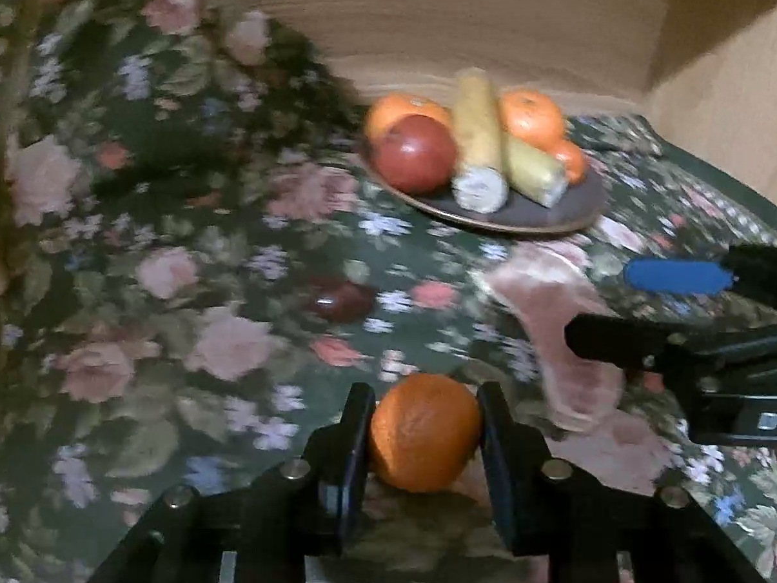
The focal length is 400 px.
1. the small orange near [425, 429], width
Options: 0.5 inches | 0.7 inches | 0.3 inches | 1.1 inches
1.1 inches
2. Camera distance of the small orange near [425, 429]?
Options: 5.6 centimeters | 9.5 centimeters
9.5 centimeters
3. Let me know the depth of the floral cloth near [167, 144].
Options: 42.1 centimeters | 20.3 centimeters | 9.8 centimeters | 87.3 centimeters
20.3 centimeters
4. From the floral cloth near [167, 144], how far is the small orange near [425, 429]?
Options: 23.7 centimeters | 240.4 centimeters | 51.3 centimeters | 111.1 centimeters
23.7 centimeters
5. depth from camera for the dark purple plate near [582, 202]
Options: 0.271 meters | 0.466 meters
0.271 meters
